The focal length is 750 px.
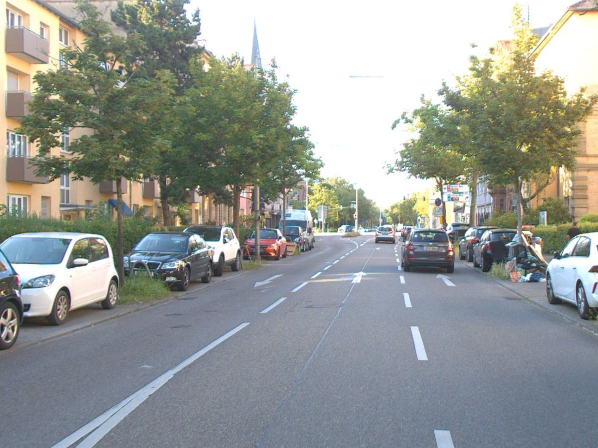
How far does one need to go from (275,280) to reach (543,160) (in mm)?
9227

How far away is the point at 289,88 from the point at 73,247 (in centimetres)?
1758

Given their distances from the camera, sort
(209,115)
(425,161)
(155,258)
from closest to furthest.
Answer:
1. (155,258)
2. (209,115)
3. (425,161)

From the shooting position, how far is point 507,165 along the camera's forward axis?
2260 centimetres

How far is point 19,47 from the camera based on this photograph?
34.8 metres

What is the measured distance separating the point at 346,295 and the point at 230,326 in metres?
5.20

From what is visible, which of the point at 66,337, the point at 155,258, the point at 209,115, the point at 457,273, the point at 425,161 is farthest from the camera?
the point at 425,161

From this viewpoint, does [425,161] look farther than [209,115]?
Yes

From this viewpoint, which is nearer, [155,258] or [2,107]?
[155,258]

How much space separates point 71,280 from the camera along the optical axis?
43.8ft

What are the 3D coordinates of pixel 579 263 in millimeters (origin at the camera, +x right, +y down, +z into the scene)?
(4949, 675, 12897)

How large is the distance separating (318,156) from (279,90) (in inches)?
589

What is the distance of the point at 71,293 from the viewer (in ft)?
43.6

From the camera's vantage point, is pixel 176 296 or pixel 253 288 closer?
pixel 176 296

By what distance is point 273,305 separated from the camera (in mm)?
15392

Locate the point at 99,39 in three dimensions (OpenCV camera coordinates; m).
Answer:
(-4.52, -4.03, 17.55)

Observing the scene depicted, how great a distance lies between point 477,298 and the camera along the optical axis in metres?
16.7

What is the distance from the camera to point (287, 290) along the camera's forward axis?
18873 mm

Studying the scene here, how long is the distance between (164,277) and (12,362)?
9338 millimetres

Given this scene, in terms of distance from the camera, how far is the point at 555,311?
46.3ft

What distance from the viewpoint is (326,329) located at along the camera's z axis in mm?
11154

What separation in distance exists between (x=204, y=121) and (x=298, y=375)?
2492 centimetres

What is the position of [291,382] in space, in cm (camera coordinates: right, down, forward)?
(-7, 151, 755)
